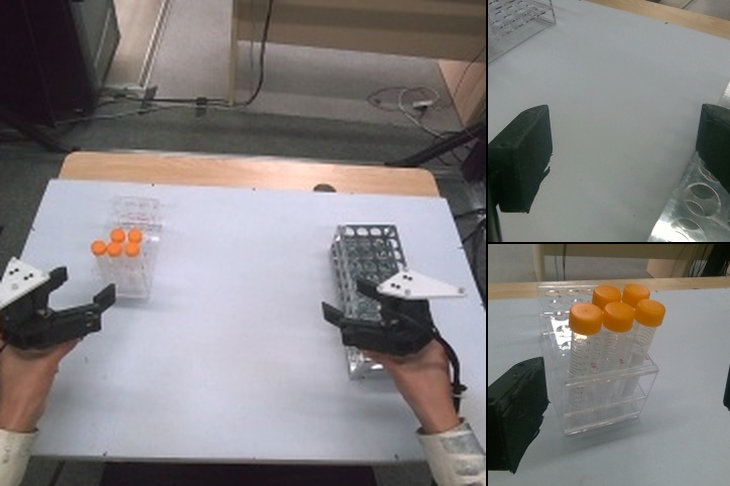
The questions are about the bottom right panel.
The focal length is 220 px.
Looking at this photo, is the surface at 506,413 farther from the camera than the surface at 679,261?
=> No
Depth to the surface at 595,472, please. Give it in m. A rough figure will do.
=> 0.18
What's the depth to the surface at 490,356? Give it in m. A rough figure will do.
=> 0.26
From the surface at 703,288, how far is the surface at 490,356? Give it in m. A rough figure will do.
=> 0.52
